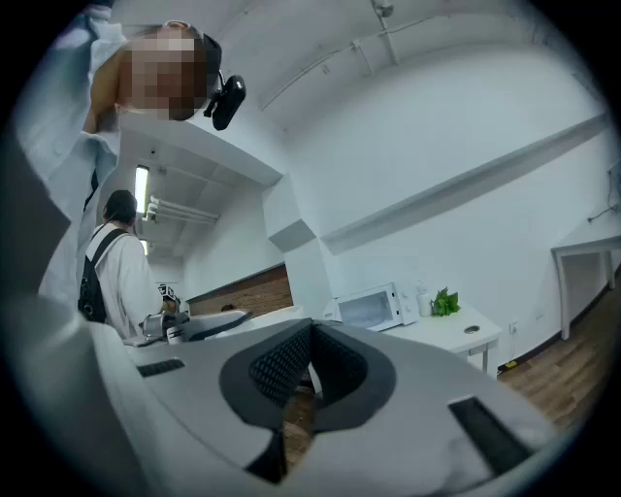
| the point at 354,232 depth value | 1.134 metres |
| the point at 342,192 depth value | 1.064 metres |
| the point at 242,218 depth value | 1.922 metres |
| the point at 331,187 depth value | 1.121 metres |
